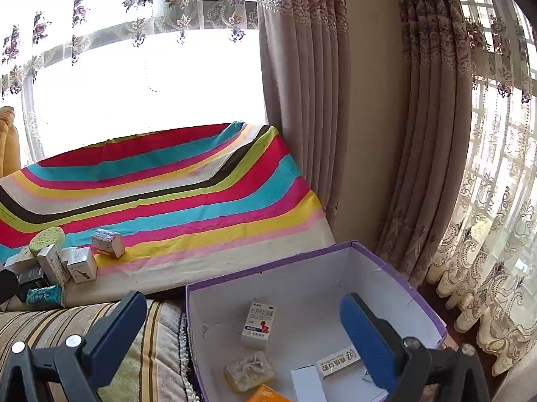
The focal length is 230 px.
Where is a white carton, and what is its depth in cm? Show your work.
Position in the image: (258, 326)
Endpoints: (245, 321), (271, 329)
Span in pixels = sqrt((271 - 245)**2 + (329 - 321)**2) = 27 px
Real span ~ 4.0 cm
Distance = focal length * real span / span in pixels = 230 * 4.0 / 27 = 34.1 cm
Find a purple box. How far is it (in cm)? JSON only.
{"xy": [426, 307], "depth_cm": 23.8}
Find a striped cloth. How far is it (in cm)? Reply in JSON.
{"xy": [172, 201], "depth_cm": 54.8}
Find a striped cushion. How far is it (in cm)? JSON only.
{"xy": [150, 367], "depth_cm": 16.9}
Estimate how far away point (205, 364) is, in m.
0.265
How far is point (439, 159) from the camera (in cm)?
57.3
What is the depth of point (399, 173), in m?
0.794
